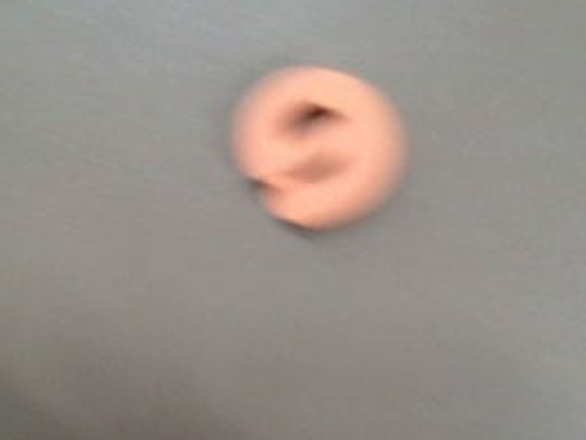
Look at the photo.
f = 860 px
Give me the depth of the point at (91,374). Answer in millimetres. 161 mm
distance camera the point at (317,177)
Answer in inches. 6.1 in
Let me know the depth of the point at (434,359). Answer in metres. 0.163 m
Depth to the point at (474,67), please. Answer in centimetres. 16.2 cm
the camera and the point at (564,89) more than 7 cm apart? yes
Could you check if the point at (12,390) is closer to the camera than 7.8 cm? no
